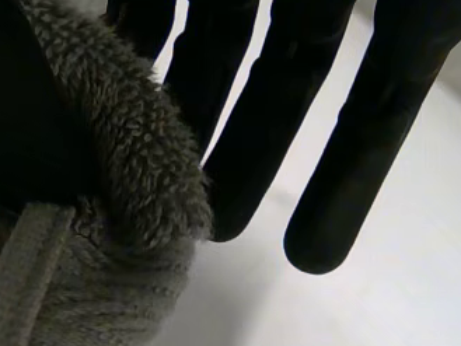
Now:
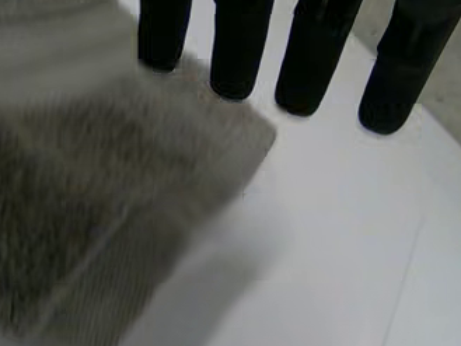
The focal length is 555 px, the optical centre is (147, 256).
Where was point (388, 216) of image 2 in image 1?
out of view
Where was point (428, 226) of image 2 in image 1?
out of view
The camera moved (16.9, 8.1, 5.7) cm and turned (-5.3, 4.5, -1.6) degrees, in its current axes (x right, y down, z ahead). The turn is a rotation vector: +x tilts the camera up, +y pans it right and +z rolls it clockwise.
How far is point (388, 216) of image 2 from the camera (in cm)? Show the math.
In image 1: out of view, so can't triangulate
Depth: about 33.0 cm
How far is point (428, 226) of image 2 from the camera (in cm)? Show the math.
In image 1: out of view, so can't triangulate
Depth: about 36.2 cm
